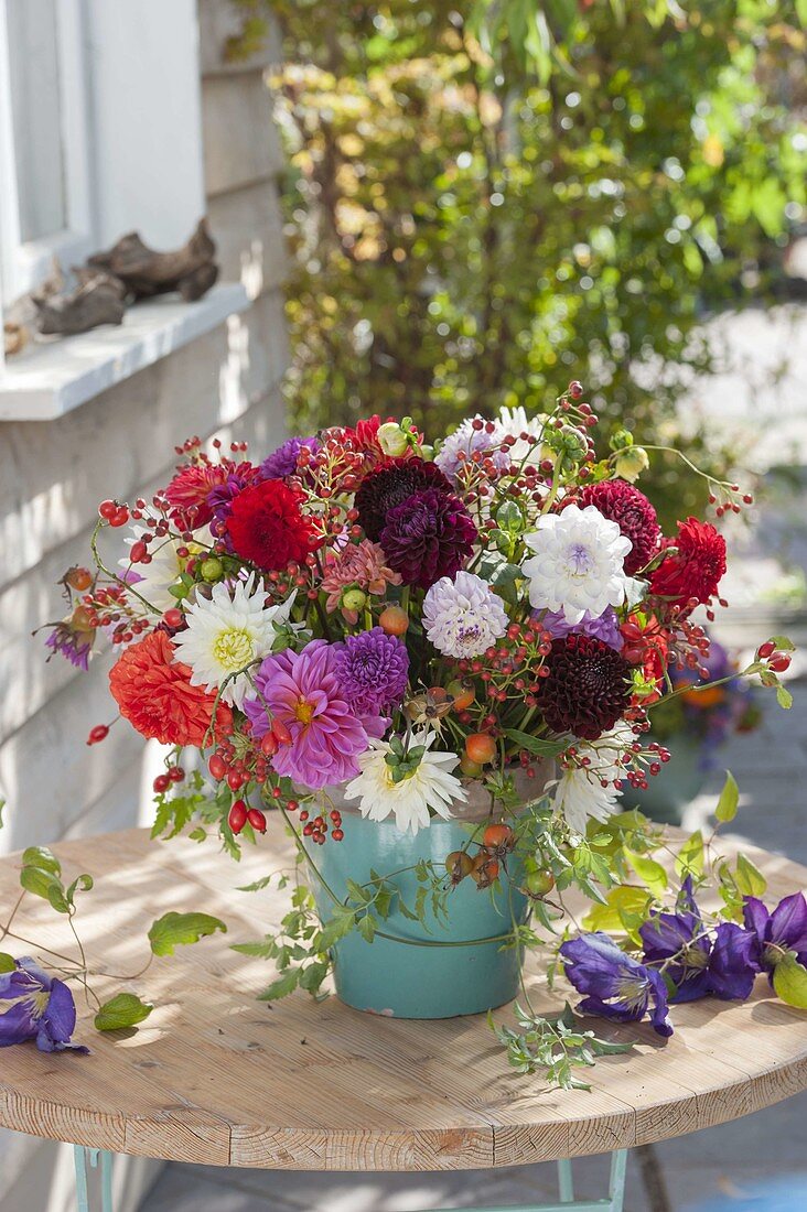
Q1. From the camera, how far is the purple clematis flower at (699, 953)?
a. 322 cm b. 109 cm c. 187 cm d. 64 cm
A1. c

Q2. From the camera, how far is the red dahlia at (163, 694)?
a. 112 cm b. 174 cm c. 271 cm
A2. b

Q3. From the camera, how far is the driftwood piece at (161, 266)?
a. 121 cm b. 185 cm c. 79 cm d. 284 cm
A3. d

Q4. From the camera, how far is the white dahlia at (229, 637)?
a. 79 cm b. 172 cm
A4. b

Q5. From the camera, how far is the turquoise metal bucket at (413, 949)?
a. 183 cm b. 488 cm c. 299 cm
A5. a

Q6. From the camera, how far is the pink dahlia at (311, 716)?
a. 244 cm b. 169 cm
A6. b

